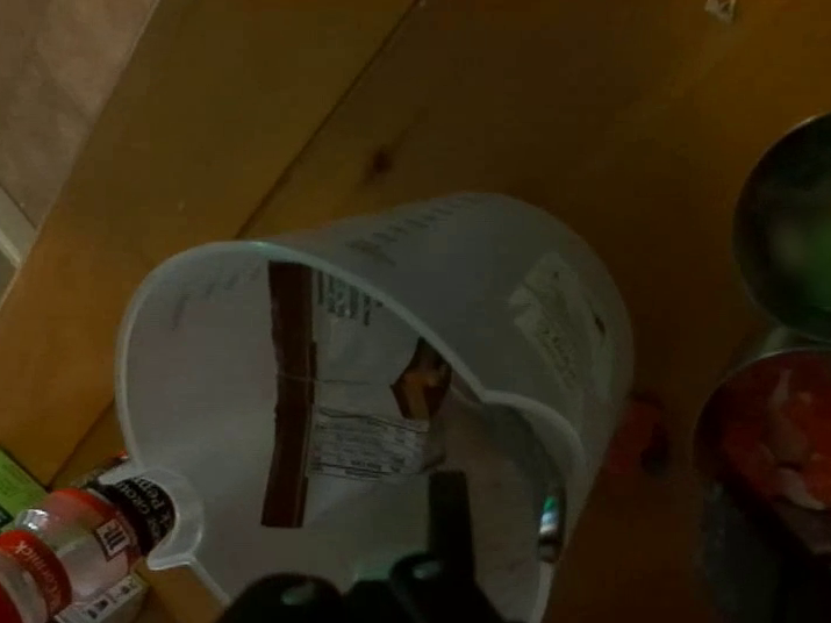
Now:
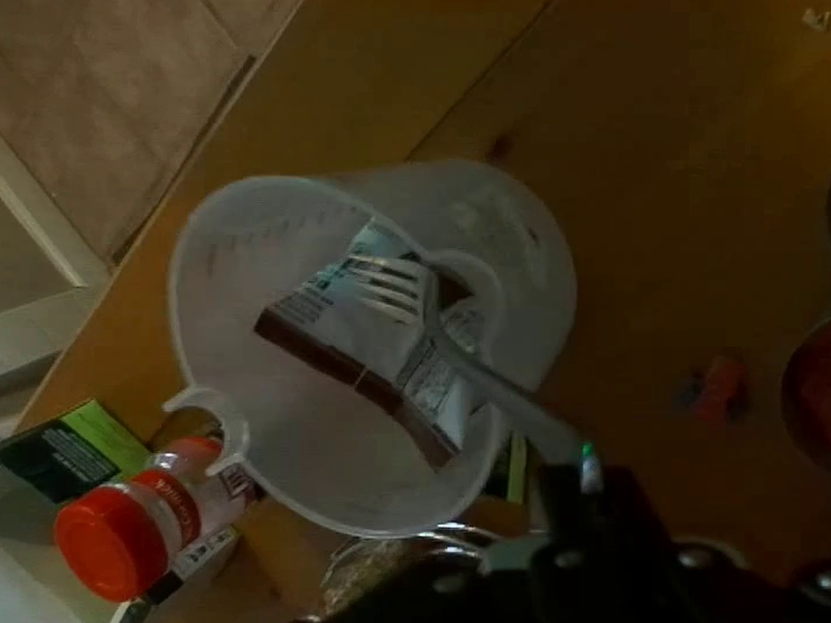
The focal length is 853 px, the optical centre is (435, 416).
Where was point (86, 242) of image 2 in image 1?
hidden
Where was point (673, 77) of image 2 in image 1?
[562, 79]
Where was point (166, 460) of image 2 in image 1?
[35, 520]
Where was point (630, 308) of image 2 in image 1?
hidden
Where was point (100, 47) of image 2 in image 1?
[63, 53]
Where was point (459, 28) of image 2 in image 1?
[324, 26]
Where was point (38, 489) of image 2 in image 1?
out of view
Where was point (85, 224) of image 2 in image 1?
hidden
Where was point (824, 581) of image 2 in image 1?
on the gripper
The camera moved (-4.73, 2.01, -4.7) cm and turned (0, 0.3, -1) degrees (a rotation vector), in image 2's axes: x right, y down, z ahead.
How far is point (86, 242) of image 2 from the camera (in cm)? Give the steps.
In image 1: hidden, so can't triangulate
Depth by eye: about 182.6 cm
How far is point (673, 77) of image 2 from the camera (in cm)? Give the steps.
In image 1: (562, 79)
Lens distortion: small
With the camera's turn undone = (562, 79) rotated by (0, -0.3, 1) degrees = (563, 81)
Disparity in x = 563 - 673 = -110 px
Pixels from centre = 563 - 435 = 128 px
Depth = (focal length * move right - pixels from centre * move ahead) / disparity = (853 * (-4.73) - 128 * (-4.7)) / (-110) = (-4034.69 - (-601.6)) / (-110) = -3433.09 / (-110) = 31.2 cm
